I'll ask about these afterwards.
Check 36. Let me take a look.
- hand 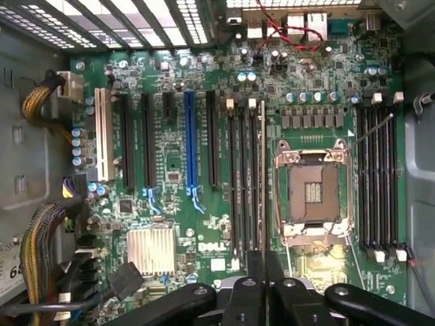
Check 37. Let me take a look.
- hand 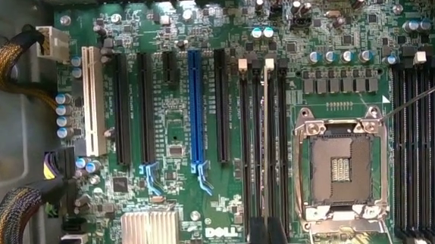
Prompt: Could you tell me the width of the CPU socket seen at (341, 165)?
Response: around 0.078 m

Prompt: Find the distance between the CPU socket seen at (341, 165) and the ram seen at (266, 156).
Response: around 0.062 m

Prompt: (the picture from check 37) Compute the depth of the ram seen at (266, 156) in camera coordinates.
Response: around 0.244 m

